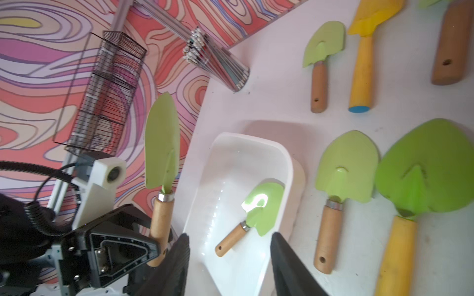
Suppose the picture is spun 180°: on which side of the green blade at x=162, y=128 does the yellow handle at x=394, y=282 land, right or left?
left
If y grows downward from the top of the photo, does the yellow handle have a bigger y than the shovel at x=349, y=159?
yes
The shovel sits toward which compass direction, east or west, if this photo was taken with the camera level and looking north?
east
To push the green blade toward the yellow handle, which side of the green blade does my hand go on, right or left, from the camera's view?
left
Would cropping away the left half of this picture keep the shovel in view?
yes
